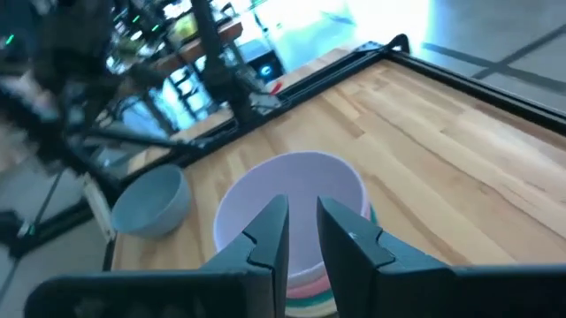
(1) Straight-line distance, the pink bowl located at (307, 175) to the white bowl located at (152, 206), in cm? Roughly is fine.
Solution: 40
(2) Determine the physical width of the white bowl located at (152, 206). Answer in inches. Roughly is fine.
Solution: 6
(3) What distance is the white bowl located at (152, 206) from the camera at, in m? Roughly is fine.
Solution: 0.58
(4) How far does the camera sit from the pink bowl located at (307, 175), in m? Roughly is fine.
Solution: 0.31
